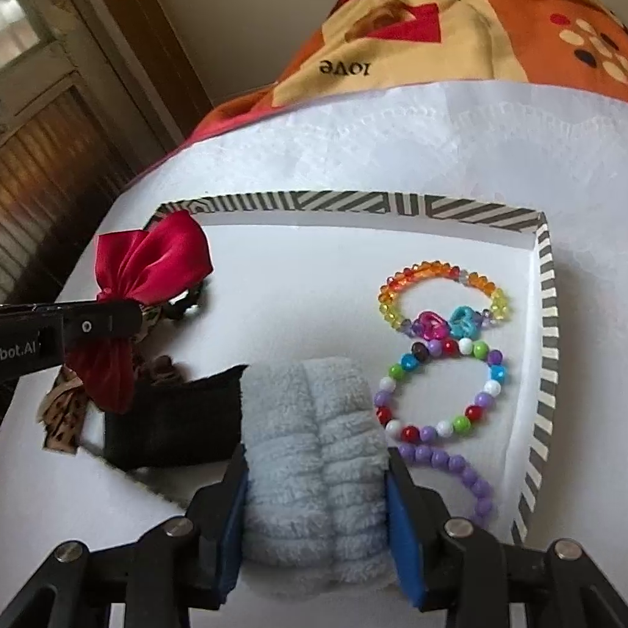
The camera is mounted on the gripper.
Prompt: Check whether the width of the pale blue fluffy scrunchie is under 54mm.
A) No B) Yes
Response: B) Yes

